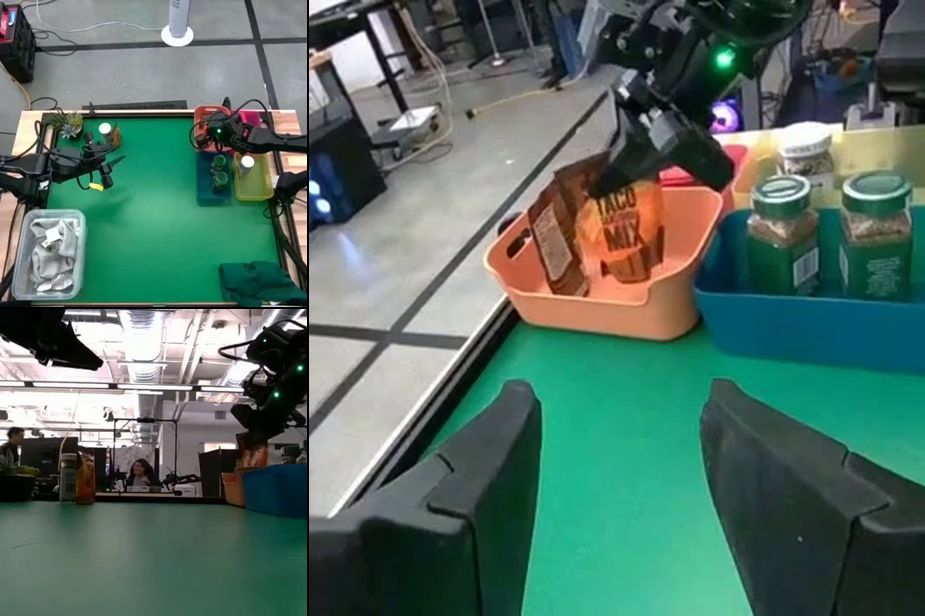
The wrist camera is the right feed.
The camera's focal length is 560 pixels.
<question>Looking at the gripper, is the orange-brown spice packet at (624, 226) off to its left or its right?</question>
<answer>right</answer>
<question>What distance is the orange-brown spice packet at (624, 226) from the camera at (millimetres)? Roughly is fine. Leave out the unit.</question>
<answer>474</answer>
